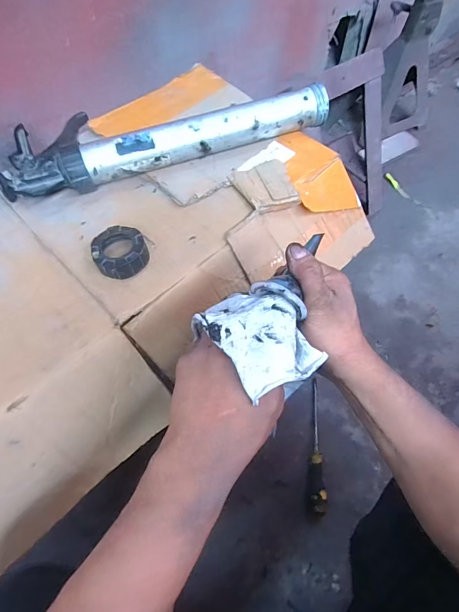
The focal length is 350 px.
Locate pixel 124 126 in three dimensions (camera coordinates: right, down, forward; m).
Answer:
(-0.168, -0.287, 0.586)

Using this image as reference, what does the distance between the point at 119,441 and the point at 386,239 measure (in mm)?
776

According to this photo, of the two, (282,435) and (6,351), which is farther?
(282,435)

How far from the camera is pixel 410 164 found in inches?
39.35

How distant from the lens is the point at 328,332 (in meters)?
0.291

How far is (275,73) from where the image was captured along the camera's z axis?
0.875m

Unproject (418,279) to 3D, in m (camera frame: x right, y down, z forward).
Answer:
(0.460, -0.064, 0.838)

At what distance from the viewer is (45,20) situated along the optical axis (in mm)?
550

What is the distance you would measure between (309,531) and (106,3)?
3.057ft

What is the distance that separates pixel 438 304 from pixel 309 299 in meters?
0.667

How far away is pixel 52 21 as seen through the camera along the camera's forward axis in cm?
55.5

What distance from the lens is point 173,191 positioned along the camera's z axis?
516 millimetres

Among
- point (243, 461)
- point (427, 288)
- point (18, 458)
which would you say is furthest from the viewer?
point (427, 288)

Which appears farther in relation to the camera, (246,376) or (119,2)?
(119,2)

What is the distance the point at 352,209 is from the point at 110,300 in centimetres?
37.8

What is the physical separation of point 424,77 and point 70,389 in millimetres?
1167

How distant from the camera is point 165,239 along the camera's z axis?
478 mm

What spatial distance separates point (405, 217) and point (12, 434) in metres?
0.955

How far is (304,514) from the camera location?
2.034 ft

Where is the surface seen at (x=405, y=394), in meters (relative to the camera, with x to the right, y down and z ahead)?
(0.146, 0.073, 0.284)

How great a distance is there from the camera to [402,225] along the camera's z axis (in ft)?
2.974

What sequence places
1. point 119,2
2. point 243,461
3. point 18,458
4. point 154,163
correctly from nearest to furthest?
point 243,461, point 18,458, point 154,163, point 119,2

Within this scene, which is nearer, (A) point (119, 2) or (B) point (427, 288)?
(A) point (119, 2)
